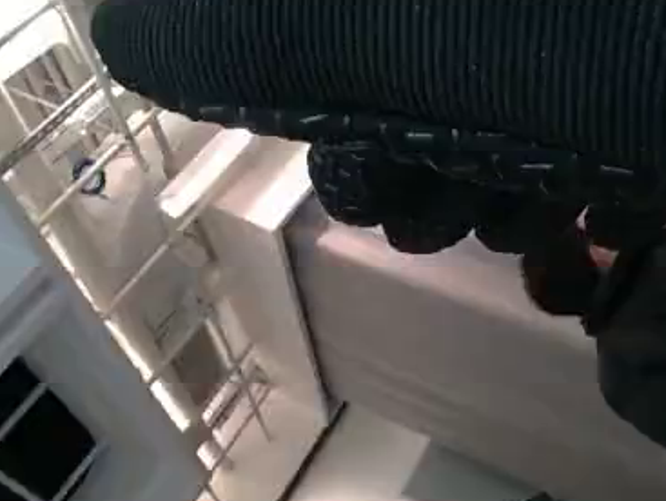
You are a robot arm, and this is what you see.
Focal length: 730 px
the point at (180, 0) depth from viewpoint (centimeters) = 8.1
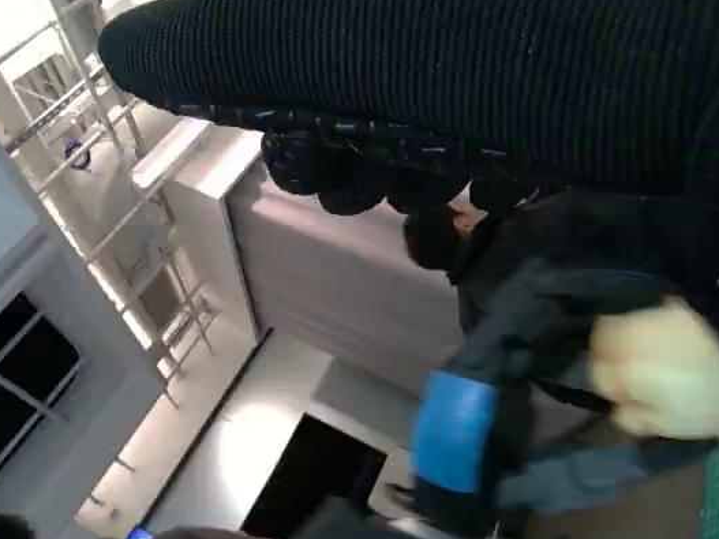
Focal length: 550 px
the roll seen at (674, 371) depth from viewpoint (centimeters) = 18.3
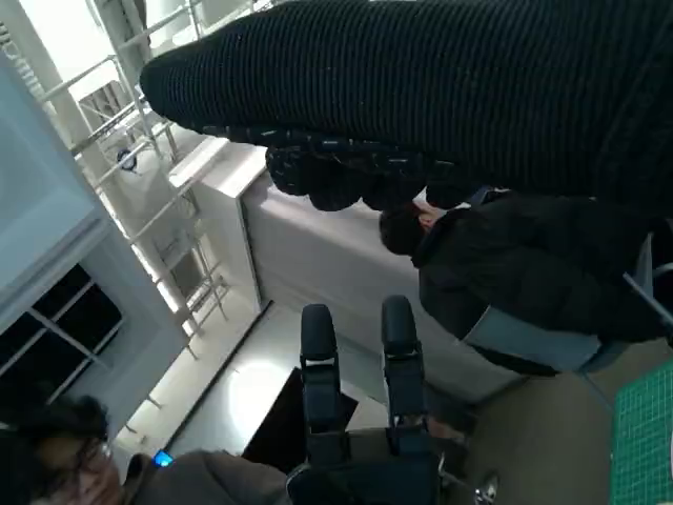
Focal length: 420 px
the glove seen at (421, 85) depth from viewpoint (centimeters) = 6.1
